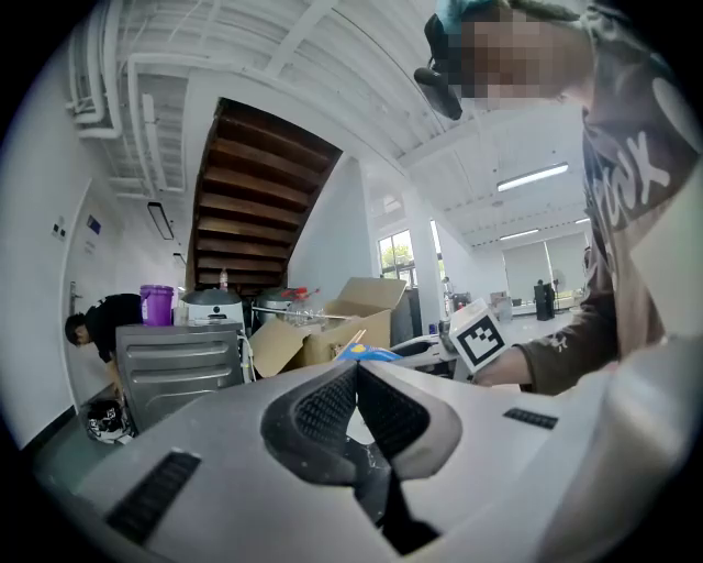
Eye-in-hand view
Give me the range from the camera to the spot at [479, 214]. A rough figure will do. about 3.1 m
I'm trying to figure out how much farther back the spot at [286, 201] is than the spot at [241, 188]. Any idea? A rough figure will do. about 0.4 m
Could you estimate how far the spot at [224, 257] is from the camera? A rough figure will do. about 1.8 m
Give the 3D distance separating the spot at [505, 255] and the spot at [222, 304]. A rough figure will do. about 7.4 m
